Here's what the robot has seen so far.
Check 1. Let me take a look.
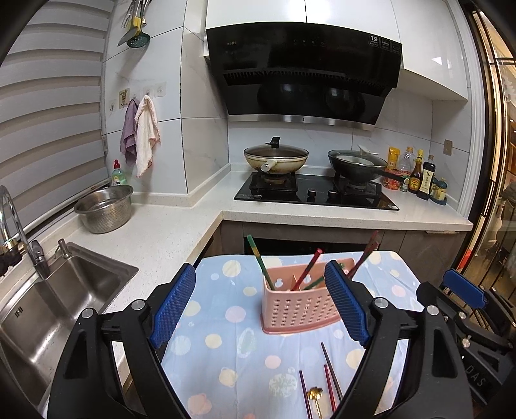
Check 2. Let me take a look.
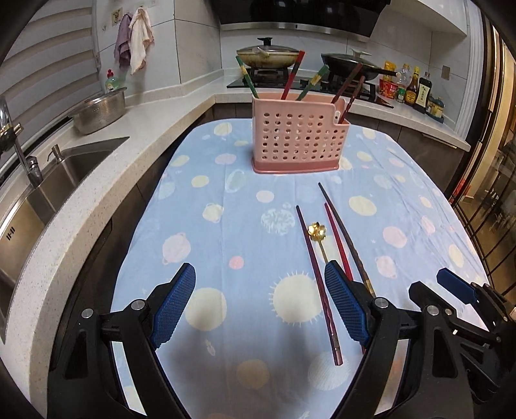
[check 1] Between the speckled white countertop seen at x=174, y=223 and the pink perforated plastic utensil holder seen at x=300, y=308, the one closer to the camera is the pink perforated plastic utensil holder.
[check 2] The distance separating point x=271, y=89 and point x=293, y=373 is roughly 0.841 m.
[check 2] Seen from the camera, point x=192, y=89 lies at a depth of 0.723 m.
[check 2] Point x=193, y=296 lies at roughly 0.210 m from the camera.
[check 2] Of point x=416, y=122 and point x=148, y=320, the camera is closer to point x=148, y=320.
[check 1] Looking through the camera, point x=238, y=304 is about 0.425 m away.
